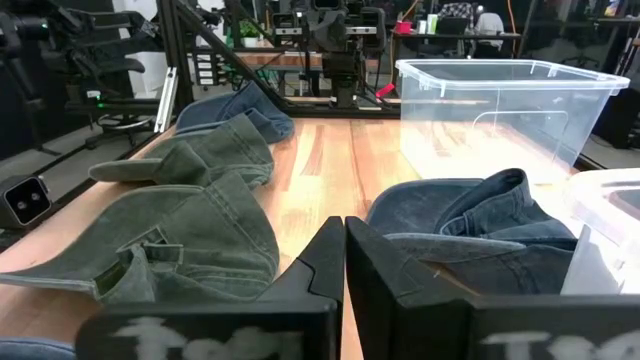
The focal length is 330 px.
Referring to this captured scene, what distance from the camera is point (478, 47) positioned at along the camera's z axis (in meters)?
4.09

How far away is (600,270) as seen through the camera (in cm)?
17.0

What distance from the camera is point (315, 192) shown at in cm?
44.4

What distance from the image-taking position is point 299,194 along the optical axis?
17.25 inches

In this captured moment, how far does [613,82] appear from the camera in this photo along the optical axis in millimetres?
384

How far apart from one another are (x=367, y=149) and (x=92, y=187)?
0.42 meters

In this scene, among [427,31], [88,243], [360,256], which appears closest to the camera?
[360,256]

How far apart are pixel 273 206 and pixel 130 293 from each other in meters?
0.22

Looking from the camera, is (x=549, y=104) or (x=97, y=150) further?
(x=97, y=150)

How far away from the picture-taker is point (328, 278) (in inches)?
2.57

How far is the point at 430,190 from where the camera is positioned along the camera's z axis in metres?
0.37

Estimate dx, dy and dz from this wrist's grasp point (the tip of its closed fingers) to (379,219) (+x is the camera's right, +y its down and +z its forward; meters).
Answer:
(0.058, 0.025, 0.255)

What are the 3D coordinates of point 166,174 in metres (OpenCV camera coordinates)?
(-0.168, -0.007, 0.361)

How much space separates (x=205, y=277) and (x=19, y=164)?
9.998 ft

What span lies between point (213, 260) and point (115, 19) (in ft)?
2.49

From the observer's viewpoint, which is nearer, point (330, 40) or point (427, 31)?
point (330, 40)

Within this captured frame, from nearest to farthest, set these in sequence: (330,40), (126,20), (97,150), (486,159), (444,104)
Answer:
(444,104) → (486,159) → (330,40) → (126,20) → (97,150)

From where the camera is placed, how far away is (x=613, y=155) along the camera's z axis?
2.67 meters

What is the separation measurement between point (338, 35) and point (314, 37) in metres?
0.04

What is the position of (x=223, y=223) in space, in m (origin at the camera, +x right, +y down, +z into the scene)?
(-0.094, 0.043, 0.323)

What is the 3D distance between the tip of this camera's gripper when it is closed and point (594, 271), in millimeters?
157

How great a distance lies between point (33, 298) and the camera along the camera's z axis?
0.28 metres

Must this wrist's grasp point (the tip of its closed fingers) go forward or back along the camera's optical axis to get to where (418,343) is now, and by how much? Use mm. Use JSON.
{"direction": "back", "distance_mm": 57}

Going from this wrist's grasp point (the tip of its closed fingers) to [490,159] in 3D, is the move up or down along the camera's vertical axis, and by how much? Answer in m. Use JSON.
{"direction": "up", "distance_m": 0.047}

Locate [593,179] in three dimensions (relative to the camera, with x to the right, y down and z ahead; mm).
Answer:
(151, 0, 176)

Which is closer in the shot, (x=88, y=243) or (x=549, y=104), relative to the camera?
(x=88, y=243)

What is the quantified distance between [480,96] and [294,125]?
0.36 meters
